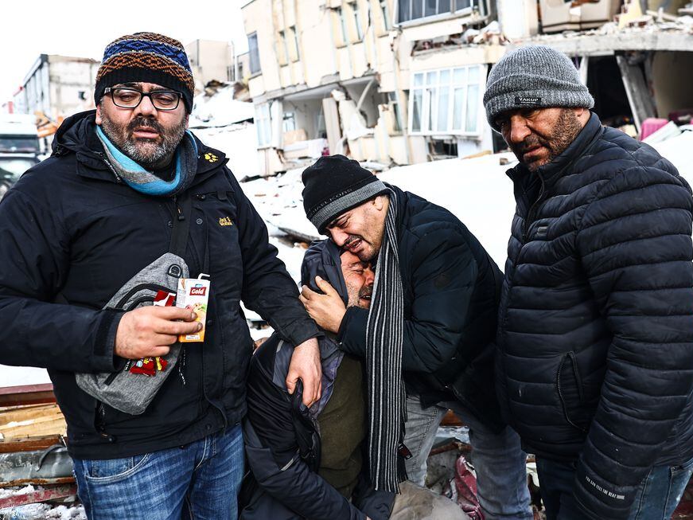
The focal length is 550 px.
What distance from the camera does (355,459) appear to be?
2.45 metres

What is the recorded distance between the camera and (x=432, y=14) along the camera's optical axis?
50.6 ft

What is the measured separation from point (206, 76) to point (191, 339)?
41979 mm

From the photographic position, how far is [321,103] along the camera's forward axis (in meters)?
23.2

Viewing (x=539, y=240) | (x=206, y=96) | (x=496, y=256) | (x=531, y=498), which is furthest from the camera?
(x=206, y=96)

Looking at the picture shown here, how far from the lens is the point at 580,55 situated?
13.1 m

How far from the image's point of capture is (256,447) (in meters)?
2.20

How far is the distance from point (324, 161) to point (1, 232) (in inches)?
51.0

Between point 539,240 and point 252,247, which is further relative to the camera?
point 252,247

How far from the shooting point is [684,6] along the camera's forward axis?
1372cm

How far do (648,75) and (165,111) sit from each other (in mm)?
13926

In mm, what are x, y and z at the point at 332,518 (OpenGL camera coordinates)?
(-60, -1073, -2281)

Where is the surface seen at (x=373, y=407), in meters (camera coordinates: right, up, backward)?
(0.11, -0.62, -2.32)

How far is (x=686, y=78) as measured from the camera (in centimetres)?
1391

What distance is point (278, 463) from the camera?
7.27 ft

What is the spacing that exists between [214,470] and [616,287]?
1.54m

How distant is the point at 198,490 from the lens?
2091mm

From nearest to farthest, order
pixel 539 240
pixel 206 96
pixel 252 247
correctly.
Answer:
pixel 539 240, pixel 252 247, pixel 206 96

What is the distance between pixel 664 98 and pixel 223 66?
34.1 meters

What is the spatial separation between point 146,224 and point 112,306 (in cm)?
29

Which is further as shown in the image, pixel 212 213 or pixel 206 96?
pixel 206 96

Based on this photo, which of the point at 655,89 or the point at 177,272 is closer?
the point at 177,272

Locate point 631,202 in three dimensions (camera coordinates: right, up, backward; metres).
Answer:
(0.84, 0.17, -1.63)
